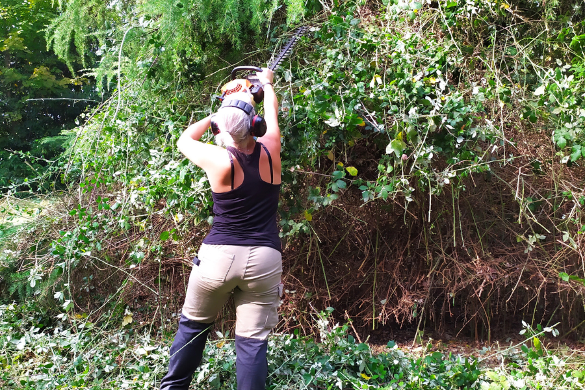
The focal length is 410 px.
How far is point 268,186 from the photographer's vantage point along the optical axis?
7.00 ft

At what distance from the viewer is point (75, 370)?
288cm

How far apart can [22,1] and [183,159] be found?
39.7 ft

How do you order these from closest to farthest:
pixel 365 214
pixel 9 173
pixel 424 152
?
1. pixel 424 152
2. pixel 365 214
3. pixel 9 173

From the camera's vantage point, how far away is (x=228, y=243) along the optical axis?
2082 mm

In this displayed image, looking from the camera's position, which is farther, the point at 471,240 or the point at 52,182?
the point at 52,182

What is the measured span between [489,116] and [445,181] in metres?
0.82

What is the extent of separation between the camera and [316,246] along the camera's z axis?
3.04 meters

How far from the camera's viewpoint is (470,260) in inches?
130

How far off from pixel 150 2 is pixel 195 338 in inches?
87.4

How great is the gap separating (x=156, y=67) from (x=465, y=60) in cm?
239

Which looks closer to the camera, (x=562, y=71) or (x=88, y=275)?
(x=562, y=71)

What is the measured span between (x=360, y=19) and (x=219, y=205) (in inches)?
69.6

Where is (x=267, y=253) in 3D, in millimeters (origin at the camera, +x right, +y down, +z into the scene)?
(-129, 303, 2100)

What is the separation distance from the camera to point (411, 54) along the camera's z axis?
2744 mm

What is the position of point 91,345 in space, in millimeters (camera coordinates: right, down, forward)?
(-1541, 1153, 3125)

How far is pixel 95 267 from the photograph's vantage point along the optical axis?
3.68 metres

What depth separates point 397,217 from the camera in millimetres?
3283

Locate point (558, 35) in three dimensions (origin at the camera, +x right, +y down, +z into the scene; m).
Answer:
(1.94, -1.16, 2.97)

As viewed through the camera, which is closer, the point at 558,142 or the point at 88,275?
the point at 558,142

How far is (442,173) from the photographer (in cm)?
262

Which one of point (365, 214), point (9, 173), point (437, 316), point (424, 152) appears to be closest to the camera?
point (424, 152)

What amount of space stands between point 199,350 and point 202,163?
3.30ft
